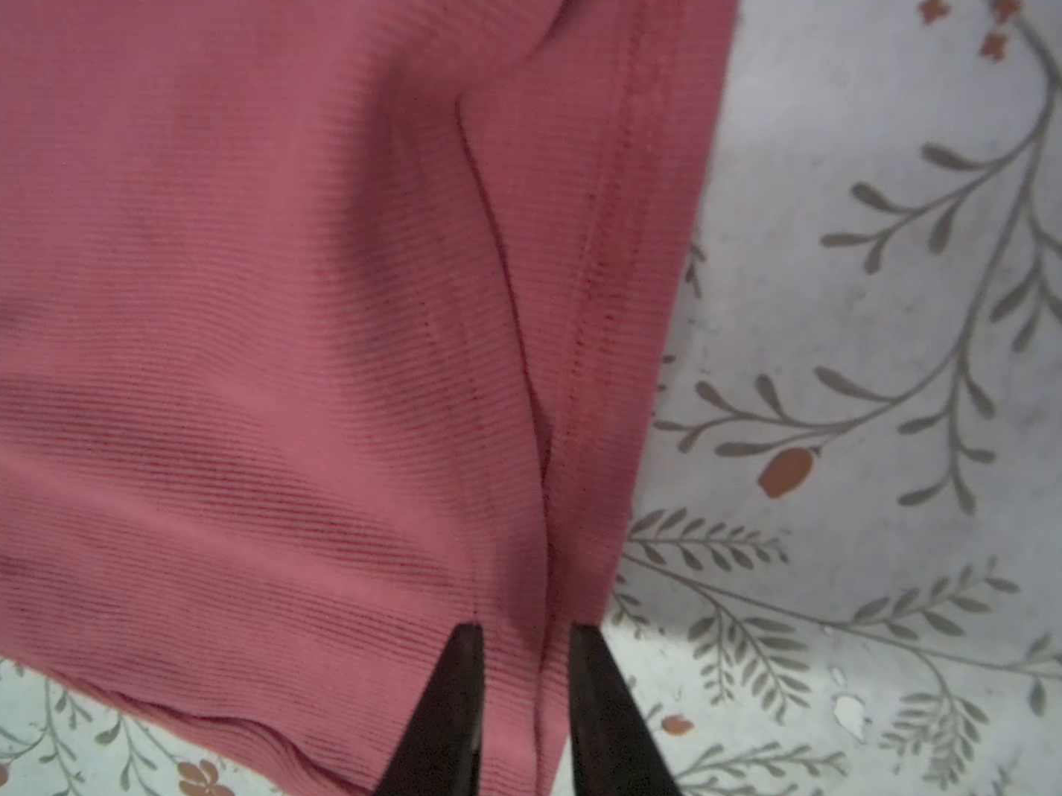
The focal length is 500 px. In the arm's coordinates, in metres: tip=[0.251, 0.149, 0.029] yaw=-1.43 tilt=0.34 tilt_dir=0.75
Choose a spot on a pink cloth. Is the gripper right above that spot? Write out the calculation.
Pink cloth: at (256, 208)
Spot straight below the gripper: (532, 615)
Error right in the picture ≈ -0.048 m
Error up in the picture ≈ 0.077 m
Picture right, in the arm's axes = (cos(yaw), sin(yaw)) = (cos(-1.43), sin(-1.43)) = (0.140, -0.990)
Picture up, in the arm's axes = (-sin(yaw), cos(yaw)) = (0.990, 0.140)
Move = error right × picture right + error up × picture up = -0.048 × (0.140, -0.990) + 0.077 × (0.990, 0.140) = (0.070, 0.058) m
Target = tip + move = (0.251, 0.149) + (0.070, 0.058) = (0.321, 0.207) m
Length of the move = √(0.070² + 0.058²) = 0.091 m
Lined up (within 0.02 m)? 0.091 ≥ 0.02, so no
